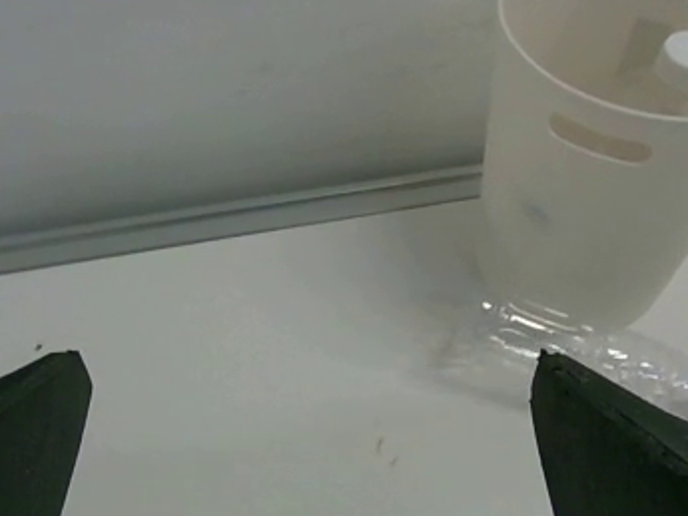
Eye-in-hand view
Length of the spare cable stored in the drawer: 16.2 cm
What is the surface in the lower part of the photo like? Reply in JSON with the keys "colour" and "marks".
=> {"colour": "white", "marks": "a few small brownish specks"}
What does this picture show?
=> It shows a whitish plastic container with a slot in its side and some shiny clear plastic at its base, seen between two dark gripper fingers.
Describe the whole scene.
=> A pale, translucent-looking container with a slot near its rim stands at the right, with crinkled clear plastic by its base. The surface is white with a few small brownish specks, and a grey strip runs along the bottom of a plain wall or panel behind it. Two dark gripper fingers reach in from the lower left and lower right.
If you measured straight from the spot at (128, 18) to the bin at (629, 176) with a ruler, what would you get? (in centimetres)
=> 38.0 centimetres
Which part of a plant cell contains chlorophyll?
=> Chlorophyll is found in the chloroplasts.
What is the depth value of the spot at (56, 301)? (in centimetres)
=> 64.6 centimetres
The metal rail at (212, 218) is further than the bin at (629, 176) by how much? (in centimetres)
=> 25.5 centimetres
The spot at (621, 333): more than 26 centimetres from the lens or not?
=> Yep
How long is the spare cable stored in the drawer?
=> The spare cable is 16.2 cm long.
